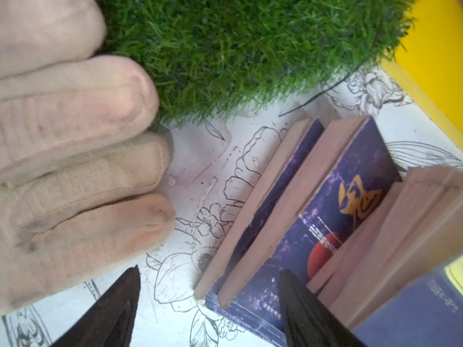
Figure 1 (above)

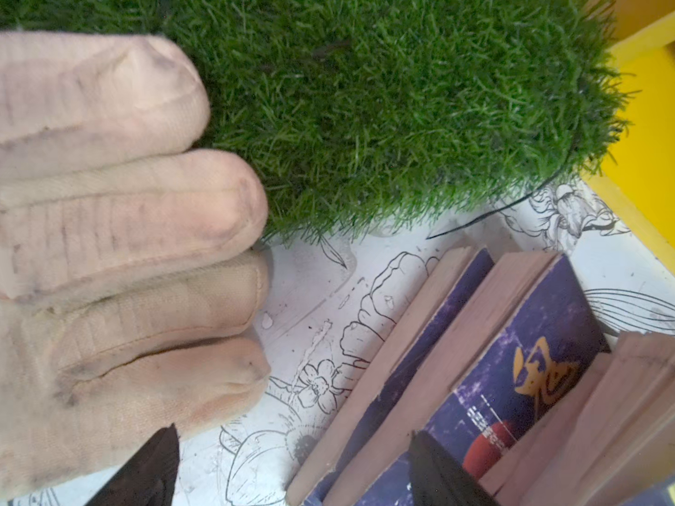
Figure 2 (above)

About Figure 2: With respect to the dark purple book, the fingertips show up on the left side of the frame.
